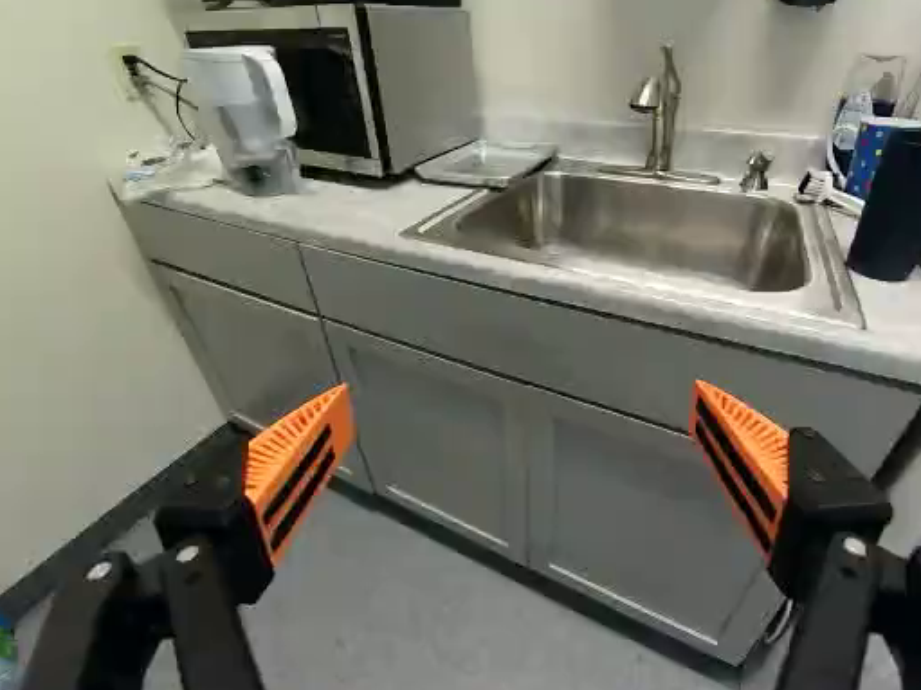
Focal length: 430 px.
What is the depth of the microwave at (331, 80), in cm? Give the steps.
Real size ~ 28.1 cm
Edge pixels: (331, 4), (331, 168)
Size in pixels = 168 - 4 = 164 px
Depth = focal length * real size / size in pixels = 430 * 28.1 / 164 = 73.7 cm
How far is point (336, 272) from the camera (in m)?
0.72
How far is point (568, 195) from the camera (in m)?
0.94
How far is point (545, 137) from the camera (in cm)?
104.2
